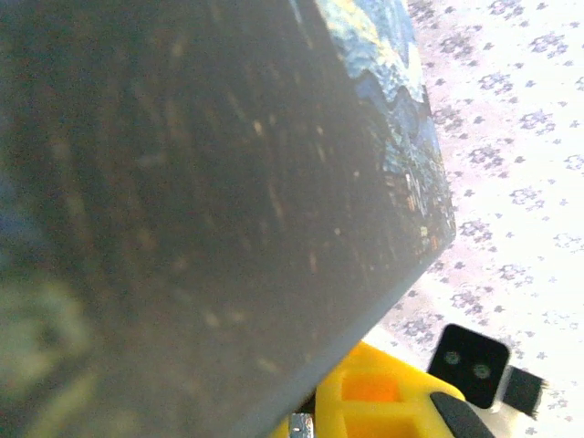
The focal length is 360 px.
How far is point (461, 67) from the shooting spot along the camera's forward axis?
1.872 ft

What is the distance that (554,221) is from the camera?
53.1 centimetres

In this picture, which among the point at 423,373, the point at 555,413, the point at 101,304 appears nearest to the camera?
the point at 101,304

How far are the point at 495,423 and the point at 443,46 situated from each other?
561mm

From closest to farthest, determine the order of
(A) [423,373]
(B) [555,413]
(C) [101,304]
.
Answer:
(C) [101,304] < (A) [423,373] < (B) [555,413]

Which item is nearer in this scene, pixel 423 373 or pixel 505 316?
pixel 423 373

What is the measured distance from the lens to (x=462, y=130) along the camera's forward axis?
57.0cm

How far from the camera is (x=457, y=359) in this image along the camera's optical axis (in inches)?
8.81

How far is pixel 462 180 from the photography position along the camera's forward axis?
569 millimetres

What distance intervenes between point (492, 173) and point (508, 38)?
0.211 meters

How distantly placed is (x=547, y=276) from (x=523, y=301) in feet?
0.171

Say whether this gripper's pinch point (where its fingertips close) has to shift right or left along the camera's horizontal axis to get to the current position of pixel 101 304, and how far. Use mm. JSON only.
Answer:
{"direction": "left", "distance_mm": 22}

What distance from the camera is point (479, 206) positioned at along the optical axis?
0.561 meters

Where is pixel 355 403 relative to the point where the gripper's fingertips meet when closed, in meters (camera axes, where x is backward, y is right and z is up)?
(0.034, 0.009, 0.004)

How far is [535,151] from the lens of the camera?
53.9 centimetres

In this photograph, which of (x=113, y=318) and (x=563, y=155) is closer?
(x=113, y=318)

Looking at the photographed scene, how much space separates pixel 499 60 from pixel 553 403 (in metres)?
0.527

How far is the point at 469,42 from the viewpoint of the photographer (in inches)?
22.33

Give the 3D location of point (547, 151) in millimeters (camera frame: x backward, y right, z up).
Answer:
(-534, 378, 102)

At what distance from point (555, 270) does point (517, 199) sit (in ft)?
0.388

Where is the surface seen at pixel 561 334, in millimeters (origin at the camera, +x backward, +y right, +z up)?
(-526, 394, -171)

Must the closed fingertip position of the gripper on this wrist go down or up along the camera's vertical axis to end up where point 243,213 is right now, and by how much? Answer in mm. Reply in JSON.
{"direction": "up", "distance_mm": 36}

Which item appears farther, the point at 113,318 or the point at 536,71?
the point at 536,71

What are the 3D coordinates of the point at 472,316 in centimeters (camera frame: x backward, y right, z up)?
(-56.2, 27.8, -15.3)

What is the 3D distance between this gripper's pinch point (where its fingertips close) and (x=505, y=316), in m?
0.569

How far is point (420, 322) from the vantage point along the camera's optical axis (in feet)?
1.916

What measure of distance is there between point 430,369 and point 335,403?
0.199 metres
